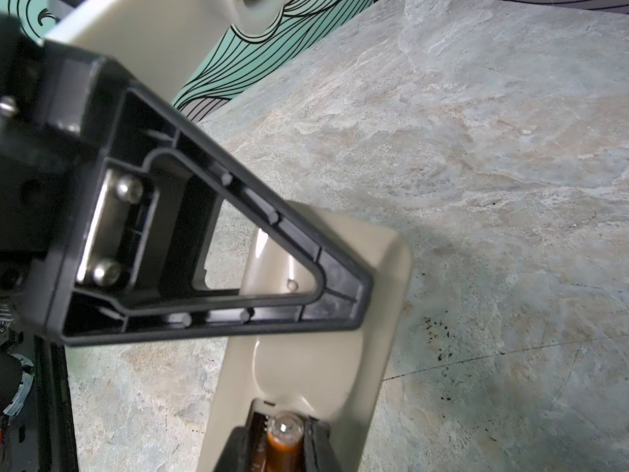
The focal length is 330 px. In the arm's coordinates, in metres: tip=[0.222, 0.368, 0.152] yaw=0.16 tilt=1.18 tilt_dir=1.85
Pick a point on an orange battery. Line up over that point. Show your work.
Orange battery: pixel (285, 426)
Spot straight below the gripper: (271, 444)
Gap right in the image ≈ 0.008 m
Gap up in the image ≈ 0.001 m
Image right, in the arm's axes = (cos(yaw), sin(yaw)) = (cos(0.16), sin(0.16)) = (0.987, 0.159)
Image up, in the arm's axes = (-sin(yaw), cos(yaw)) = (-0.159, 0.987)
Move = gap right * image right + gap up * image up = 0.008 * (0.987, 0.159) + 0.001 * (-0.159, 0.987) = (0.008, 0.002) m
New position = tip + move = (0.222, 0.368) + (0.008, 0.002) = (0.230, 0.370) m
Length of the move = sqrt(0.008^2 + 0.002^2) = 0.008 m
Lined up before moving (within 0.02 m)? 0.008 < 0.02, so yes
